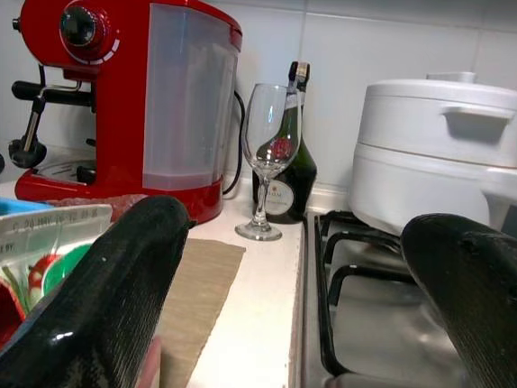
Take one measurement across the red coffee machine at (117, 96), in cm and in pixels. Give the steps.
Real span ≈ 32.5 cm
Edges: (13, 84), (231, 111)
Span in pixels = √((231 - 13)² + (111 - 84)²) = 220 px
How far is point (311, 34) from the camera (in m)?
0.600
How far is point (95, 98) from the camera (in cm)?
46.4
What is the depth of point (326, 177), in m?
0.637
